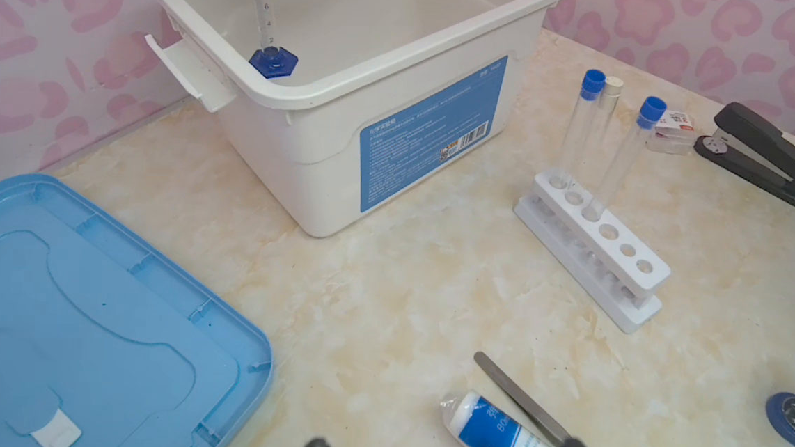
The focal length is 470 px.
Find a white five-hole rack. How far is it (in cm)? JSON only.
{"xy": [618, 269], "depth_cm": 39.3}
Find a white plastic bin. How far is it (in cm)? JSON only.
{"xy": [367, 101], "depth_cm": 35.2}
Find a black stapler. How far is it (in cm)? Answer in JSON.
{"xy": [748, 147], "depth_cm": 57.0}
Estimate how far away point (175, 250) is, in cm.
42.0
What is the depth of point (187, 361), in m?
0.351
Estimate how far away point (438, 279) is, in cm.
42.3
